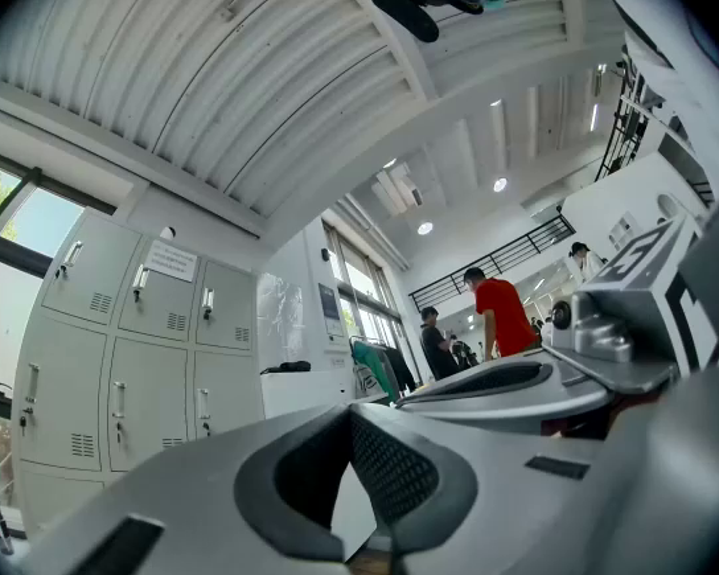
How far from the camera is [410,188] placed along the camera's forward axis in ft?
14.746

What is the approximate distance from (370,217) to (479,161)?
10.636ft

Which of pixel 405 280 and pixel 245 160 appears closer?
pixel 245 160

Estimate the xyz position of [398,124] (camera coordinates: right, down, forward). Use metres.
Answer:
(0.293, -1.182, 1.226)

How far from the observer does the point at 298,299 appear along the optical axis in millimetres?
1416

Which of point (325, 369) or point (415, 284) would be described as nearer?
point (325, 369)

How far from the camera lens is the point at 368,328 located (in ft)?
11.773

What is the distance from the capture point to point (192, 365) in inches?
21.86

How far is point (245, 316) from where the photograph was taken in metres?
0.861

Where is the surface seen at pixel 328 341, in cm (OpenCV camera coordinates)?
(-32.3, 56.7, 201.8)

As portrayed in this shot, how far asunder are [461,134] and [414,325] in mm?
4967

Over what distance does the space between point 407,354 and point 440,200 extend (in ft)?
14.161

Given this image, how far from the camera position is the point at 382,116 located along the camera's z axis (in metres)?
1.330

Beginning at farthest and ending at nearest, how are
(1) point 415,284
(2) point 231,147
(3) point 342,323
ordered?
(1) point 415,284 → (3) point 342,323 → (2) point 231,147

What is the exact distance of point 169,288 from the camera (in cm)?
59.8

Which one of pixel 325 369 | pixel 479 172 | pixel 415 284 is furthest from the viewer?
pixel 415 284

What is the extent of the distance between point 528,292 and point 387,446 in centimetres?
744.3

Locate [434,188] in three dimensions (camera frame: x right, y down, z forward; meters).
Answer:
(1.983, -2.634, 4.883)

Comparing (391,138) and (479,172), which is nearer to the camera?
(391,138)

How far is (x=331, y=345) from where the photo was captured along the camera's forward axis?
6.627 feet

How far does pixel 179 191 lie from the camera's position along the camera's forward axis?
1.149 meters

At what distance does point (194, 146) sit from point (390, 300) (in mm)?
5228

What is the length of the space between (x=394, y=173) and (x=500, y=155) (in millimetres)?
3023
